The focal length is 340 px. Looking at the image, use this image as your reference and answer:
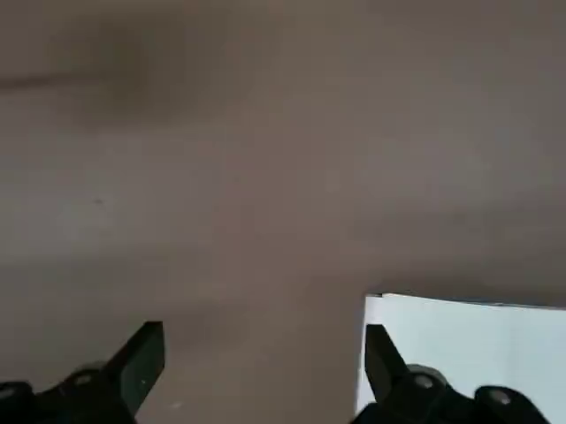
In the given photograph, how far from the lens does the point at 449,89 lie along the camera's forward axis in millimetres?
358

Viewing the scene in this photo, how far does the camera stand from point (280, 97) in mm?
355

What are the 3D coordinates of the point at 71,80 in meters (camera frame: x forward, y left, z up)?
(0.352, 0.221, 0.141)

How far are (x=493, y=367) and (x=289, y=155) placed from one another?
30.6 centimetres

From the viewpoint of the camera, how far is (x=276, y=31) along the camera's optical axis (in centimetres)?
35.5

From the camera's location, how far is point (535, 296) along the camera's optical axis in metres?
0.36

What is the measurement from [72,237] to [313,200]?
252mm

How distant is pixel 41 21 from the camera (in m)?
0.35

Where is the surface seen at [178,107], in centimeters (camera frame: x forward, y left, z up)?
(35.4, 11.0, 11.4)

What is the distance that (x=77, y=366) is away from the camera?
0.35 meters

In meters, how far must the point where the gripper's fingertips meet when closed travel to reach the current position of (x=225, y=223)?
0.21

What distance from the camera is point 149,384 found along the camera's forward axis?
0.13 m

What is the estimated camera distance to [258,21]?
1.162 ft

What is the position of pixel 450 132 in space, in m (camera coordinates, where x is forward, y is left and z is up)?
(0.359, -0.175, 0.089)

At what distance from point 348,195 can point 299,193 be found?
5.1cm

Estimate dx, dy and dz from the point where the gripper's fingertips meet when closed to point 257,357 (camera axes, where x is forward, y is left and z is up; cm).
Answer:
(20.1, 2.0, -9.6)

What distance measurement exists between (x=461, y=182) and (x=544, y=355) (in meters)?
0.20

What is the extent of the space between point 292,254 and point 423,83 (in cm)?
22.6

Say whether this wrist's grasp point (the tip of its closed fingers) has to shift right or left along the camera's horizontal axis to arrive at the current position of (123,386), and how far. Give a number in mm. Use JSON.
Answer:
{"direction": "left", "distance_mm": 43}

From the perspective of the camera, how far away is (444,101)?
1.176ft

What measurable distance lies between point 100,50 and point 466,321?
0.47 metres

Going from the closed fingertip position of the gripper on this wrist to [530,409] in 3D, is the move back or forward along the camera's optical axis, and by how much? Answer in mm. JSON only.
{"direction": "back", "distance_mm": 71}
